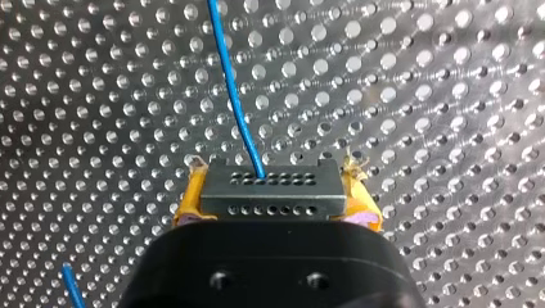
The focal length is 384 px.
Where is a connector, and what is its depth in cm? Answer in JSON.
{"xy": [292, 200], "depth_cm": 12.3}
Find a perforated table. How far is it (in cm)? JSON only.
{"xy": [416, 96], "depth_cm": 23.2}
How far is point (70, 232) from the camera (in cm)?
33.7
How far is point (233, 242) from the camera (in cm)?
8.3
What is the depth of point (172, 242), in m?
0.083
